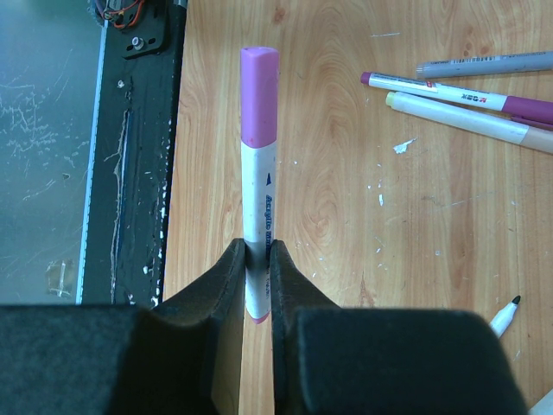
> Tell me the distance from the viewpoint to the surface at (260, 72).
10.1 cm
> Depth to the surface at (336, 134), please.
27.6 cm
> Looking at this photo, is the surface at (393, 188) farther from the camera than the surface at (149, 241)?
no
